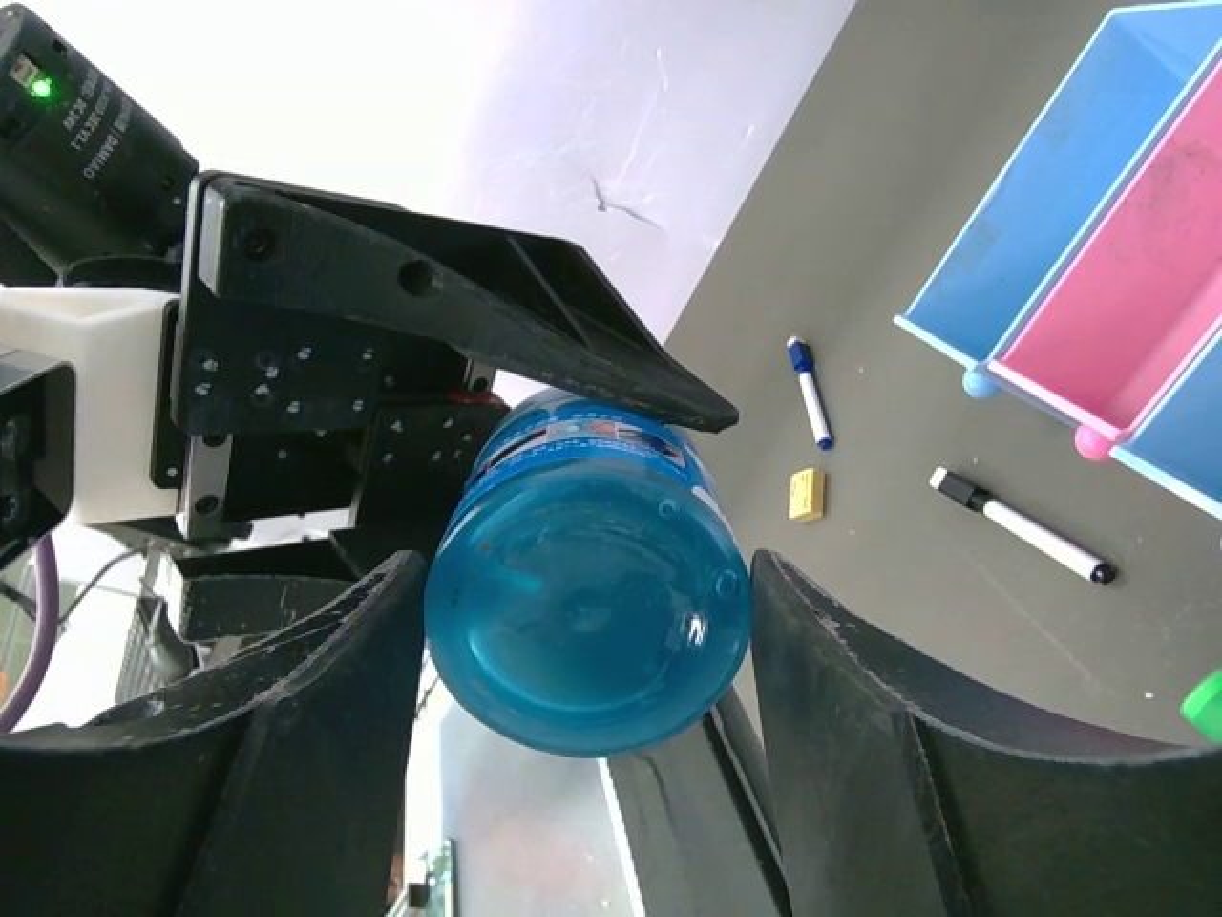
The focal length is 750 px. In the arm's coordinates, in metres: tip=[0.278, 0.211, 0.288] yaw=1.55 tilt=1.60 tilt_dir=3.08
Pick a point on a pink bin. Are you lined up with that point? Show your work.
Pink bin: pixel (1131, 310)
Where the gripper would land if it went straight down: (592, 566)
Error right in the image ~ 0.067 m
Error up in the image ~ 0.188 m
Image right, in the arm's axes = (cos(yaw), sin(yaw)) = (cos(1.55), sin(1.55)) = (0.021, 1.000)
Image up, in the arm's axes = (-sin(yaw), cos(yaw)) = (-1.000, 0.021)
Move = error right * image right + error up * image up = 0.067 * (0.021, 1.000) + 0.188 * (-1.000, 0.021) = (-0.187, 0.071) m
Target = tip + move = (0.278, 0.211) + (-0.187, 0.071) = (0.091, 0.282) m
Distance to move = sqrt((-0.187)**2 + 0.071**2) = 0.200 m
Lined up (within 0.02 m)? 0.200 >= 0.02, so no
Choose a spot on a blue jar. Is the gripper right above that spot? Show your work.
Blue jar: pixel (587, 593)
Where the gripper would land if it went straight down: (592, 566)
Error right in the image ~ 0.001 m
Error up in the image ~ -0.007 m
Image right, in the arm's axes = (cos(yaw), sin(yaw)) = (cos(1.55), sin(1.55)) = (0.021, 1.000)
Image up, in the arm's axes = (-sin(yaw), cos(yaw)) = (-1.000, 0.021)
Move = error right * image right + error up * image up = 0.001 * (0.021, 1.000) + (-0.007) * (-1.000, 0.021) = (0.007, 0.001) m
Target = tip + move = (0.278, 0.211) + (0.007, 0.001) = (0.285, 0.212) m
Distance to move = sqrt(0.007**2 + 0.001**2) = 0.007 m
Lined up (within 0.02 m)? 0.007 < 0.02, so yes
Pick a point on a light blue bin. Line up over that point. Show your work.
Light blue bin: pixel (1148, 56)
Where the gripper would land if it went straight down: (592, 566)
Error right in the image ~ 0.137 m
Error up in the image ~ 0.289 m
Image right, in the arm's axes = (cos(yaw), sin(yaw)) = (cos(1.55), sin(1.55)) = (0.021, 1.000)
Image up, in the arm's axes = (-sin(yaw), cos(yaw)) = (-1.000, 0.021)
Move = error right * image right + error up * image up = 0.137 * (0.021, 1.000) + 0.289 * (-1.000, 0.021) = (-0.286, 0.143) m
Target = tip + move = (0.278, 0.211) + (-0.286, 0.143) = (-0.008, 0.354) m
Distance to move = sqrt((-0.286)**2 + 0.143**2) = 0.320 m
Lined up before the move (within 0.02 m)? 0.320 >= 0.02, so no
